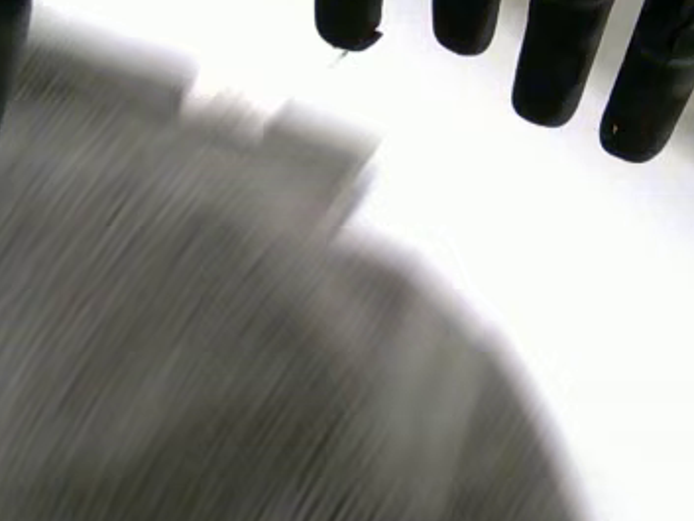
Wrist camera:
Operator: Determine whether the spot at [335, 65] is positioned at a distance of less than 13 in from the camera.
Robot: no
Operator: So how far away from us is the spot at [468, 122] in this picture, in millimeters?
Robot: 667 mm
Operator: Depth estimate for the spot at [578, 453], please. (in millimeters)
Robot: 451 mm
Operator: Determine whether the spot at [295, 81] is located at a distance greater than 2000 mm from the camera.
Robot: no
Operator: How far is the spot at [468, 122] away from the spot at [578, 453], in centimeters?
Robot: 32 cm
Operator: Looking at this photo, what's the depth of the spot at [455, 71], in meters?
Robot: 0.72 m
